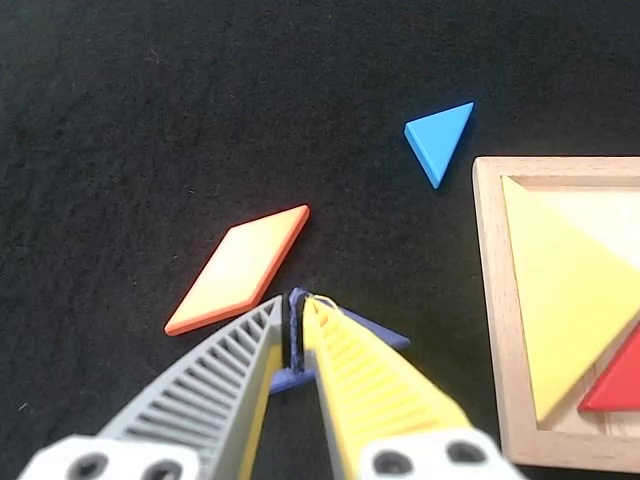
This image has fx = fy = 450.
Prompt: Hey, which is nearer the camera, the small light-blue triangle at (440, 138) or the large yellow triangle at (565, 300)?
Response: The nearer one is the large yellow triangle.

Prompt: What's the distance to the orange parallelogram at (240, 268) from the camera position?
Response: Close to 18.6 cm.

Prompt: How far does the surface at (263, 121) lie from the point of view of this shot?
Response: 22.5 cm or so.

